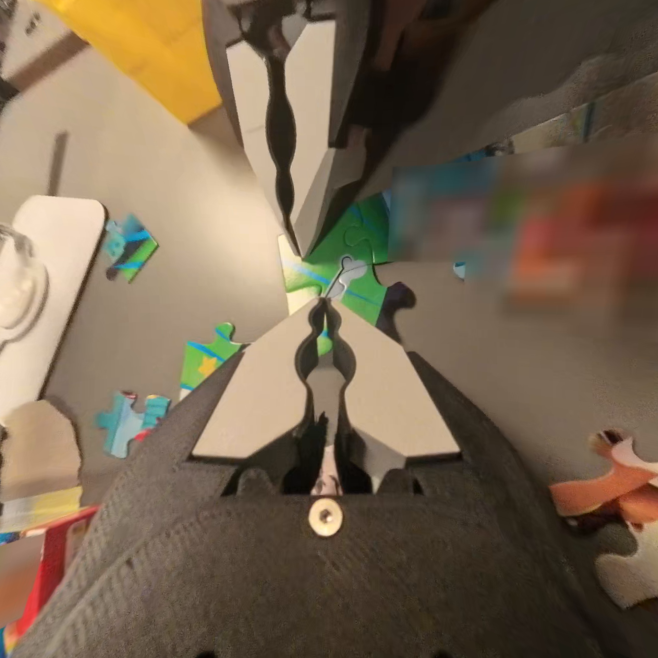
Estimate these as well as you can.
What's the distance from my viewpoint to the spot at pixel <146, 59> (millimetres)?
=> 196 mm
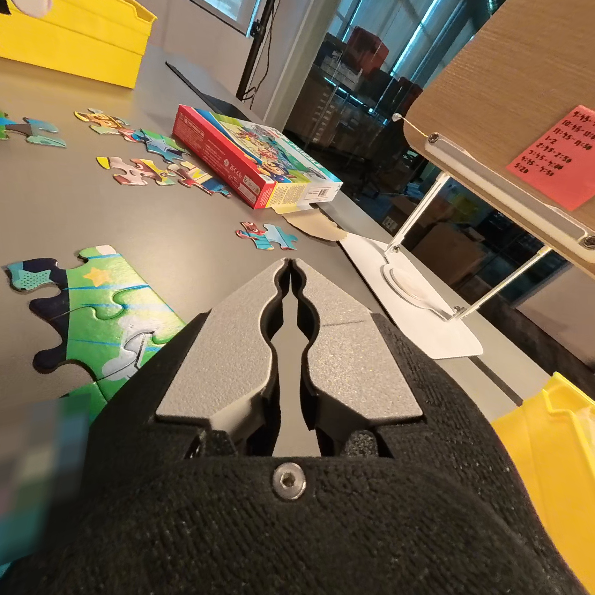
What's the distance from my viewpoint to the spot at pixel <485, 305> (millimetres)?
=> 2911 mm
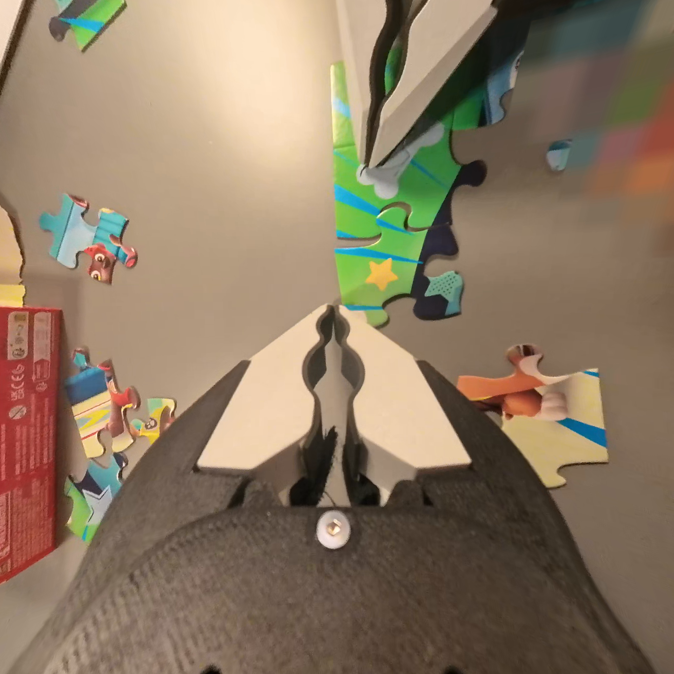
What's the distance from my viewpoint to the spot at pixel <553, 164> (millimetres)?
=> 128 mm
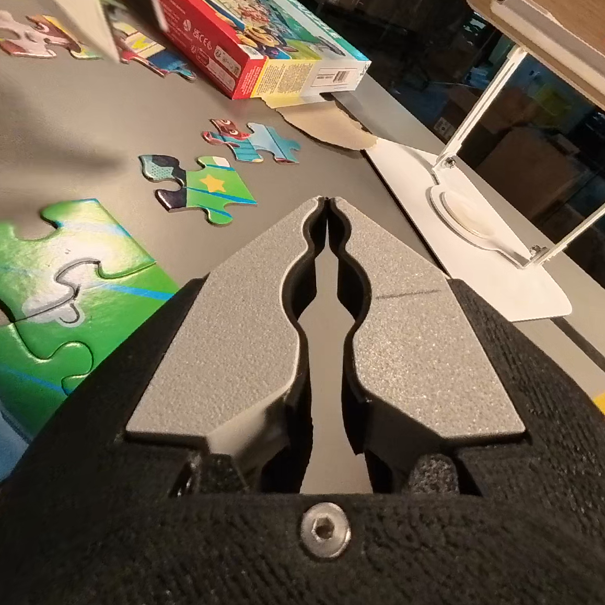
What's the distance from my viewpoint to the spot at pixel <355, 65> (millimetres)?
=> 422 mm
